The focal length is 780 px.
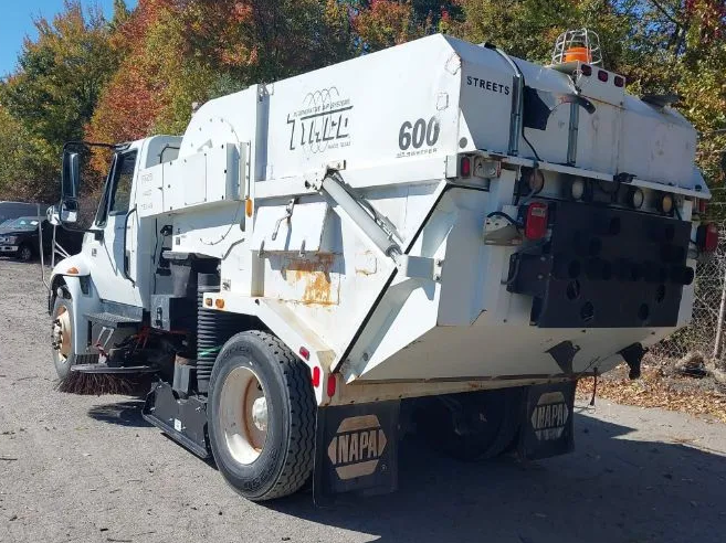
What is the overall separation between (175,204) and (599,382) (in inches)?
229

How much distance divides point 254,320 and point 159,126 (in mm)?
15435

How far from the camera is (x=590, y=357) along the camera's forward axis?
519cm

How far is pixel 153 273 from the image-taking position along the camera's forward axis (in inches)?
274

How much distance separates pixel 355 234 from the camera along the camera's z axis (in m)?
4.49

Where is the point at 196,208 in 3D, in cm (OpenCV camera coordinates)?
(-130, -50, 606)

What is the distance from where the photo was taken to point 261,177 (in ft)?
17.5

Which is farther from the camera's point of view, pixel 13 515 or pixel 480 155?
pixel 13 515

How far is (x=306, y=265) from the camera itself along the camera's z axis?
4898 mm

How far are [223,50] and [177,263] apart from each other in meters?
12.9

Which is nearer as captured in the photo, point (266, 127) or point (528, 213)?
point (528, 213)

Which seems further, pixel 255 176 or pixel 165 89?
pixel 165 89

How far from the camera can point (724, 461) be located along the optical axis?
22.2 feet

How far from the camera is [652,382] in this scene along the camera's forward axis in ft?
30.8

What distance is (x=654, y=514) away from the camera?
17.8ft

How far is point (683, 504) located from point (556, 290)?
8.47 feet

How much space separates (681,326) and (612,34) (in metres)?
8.16

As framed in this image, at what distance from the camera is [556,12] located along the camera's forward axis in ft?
40.8

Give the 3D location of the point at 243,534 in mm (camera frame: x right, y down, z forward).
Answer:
(-730, 1612, 4736)

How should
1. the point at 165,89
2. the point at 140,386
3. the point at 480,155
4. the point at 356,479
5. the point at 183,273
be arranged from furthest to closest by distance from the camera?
the point at 165,89 > the point at 140,386 > the point at 183,273 > the point at 356,479 > the point at 480,155

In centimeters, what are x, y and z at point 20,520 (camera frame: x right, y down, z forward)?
(-212, 154, 478)

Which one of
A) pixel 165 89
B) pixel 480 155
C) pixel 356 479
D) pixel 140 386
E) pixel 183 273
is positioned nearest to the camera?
pixel 480 155

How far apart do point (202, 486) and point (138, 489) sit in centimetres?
44
